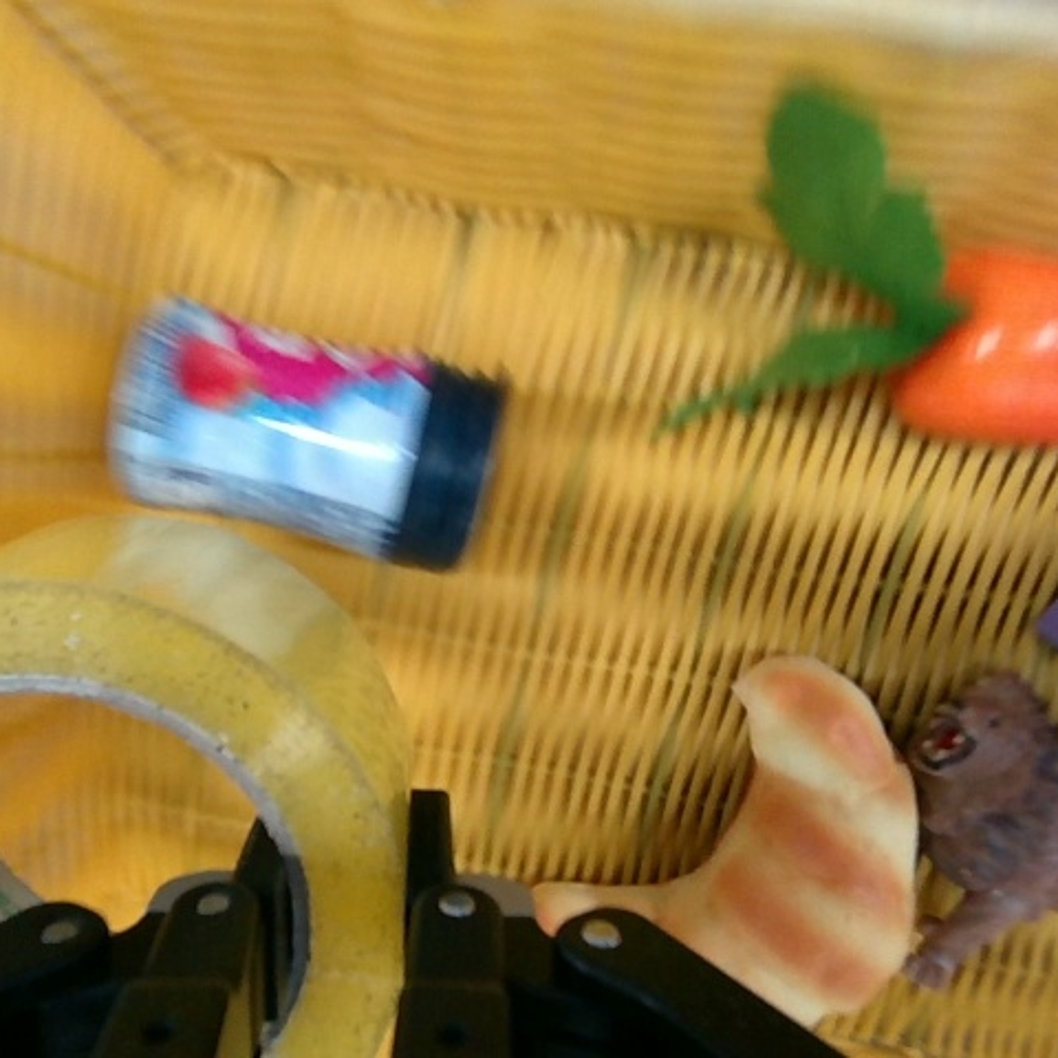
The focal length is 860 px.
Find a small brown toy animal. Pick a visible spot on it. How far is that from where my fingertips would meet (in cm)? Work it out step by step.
Where the fingertips would meet: pixel (361, 843), depth ≈ 16.4 cm
Small brown toy animal: pixel (1019, 827), depth ≈ 20.7 cm
Ahead = object depth - fingertip depth = 20.7 - 16.4 = 4.3 cm
Right of the fingertips ≈ 15.8 cm
Down from the fingertips ≈ 1.3 cm
Straight-line distance = sqrt(ahead^2 + right^2 + down^2) = sqrt(4.3^2 + 15.8^2 + 1.3^2) = 16.4 cm
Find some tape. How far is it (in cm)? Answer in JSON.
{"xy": [128, 664], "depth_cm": 11.5}
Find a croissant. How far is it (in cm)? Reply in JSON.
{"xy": [799, 847], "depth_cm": 21.4}
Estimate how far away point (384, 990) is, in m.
0.13
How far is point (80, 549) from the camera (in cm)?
13.2
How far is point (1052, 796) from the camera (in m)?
0.21
